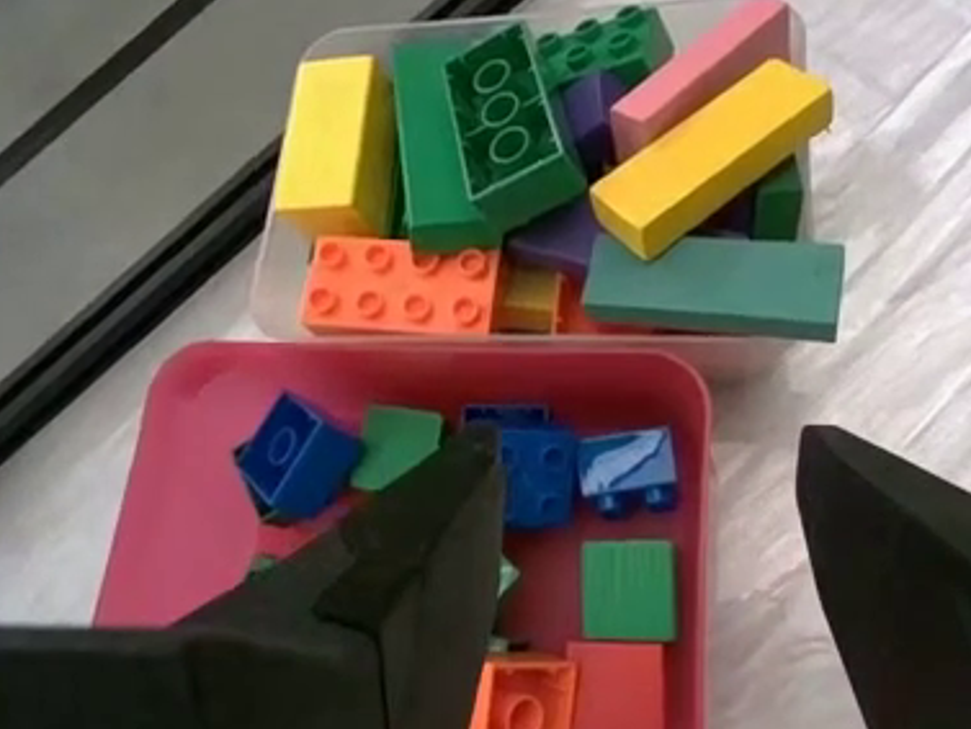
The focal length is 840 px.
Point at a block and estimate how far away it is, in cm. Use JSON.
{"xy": [725, 148], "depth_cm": 24.4}
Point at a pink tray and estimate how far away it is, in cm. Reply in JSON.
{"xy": [191, 534], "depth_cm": 28.6}
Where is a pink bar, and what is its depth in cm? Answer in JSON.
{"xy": [745, 39], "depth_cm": 26.8}
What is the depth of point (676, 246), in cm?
24.7
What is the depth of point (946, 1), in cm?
34.6
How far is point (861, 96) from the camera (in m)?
0.339
